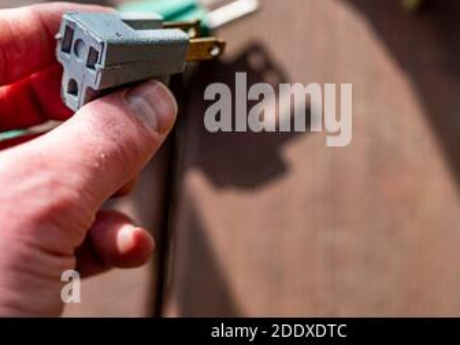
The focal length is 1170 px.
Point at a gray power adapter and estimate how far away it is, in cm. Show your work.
Position in the image: (123, 51)
Endpoints: (59, 60), (221, 40)
Size in pixels = √((221 − 59)² + (60 − 40)²) = 163 px
Physical size ≈ 4.5 cm
Depth = focal length × physical size ÷ size in pixels = 1170 × 4.5 ÷ 163 = 32.3 cm
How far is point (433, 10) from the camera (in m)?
0.44
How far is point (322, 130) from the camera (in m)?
0.42
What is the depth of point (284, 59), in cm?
43.3
